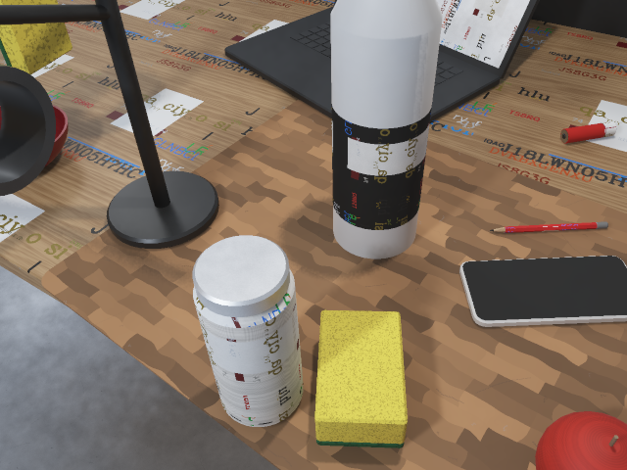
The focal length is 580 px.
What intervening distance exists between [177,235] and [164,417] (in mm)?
704

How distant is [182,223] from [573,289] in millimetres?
393

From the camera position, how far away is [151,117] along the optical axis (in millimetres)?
798

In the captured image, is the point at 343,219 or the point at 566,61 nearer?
the point at 343,219

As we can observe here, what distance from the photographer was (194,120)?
31.05 inches

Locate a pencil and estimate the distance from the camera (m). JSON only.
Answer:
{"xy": [552, 227], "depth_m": 0.601}

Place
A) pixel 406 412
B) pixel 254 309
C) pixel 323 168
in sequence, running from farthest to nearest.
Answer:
1. pixel 323 168
2. pixel 406 412
3. pixel 254 309

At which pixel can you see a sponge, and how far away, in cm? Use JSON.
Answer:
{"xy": [361, 380], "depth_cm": 43.8}

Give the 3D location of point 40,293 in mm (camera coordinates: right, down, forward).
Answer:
(-677, 145, 1432)

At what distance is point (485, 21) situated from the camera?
82.7 cm

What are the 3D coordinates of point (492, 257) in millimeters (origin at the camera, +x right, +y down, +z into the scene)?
(180, 22, 581)

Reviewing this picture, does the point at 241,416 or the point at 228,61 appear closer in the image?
the point at 241,416

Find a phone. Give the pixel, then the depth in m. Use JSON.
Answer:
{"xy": [546, 291], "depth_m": 0.535}

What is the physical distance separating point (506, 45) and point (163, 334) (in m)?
0.611

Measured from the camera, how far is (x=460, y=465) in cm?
42.7

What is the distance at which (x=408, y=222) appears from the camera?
56.4 centimetres

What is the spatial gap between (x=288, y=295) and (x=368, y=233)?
7.92 inches

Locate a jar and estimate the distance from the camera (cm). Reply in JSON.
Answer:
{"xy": [250, 328], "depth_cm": 36.3}

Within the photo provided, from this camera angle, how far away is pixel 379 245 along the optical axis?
0.570 metres

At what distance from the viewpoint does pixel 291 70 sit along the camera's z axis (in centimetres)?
85.2

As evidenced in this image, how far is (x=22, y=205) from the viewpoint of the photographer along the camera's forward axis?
669 millimetres
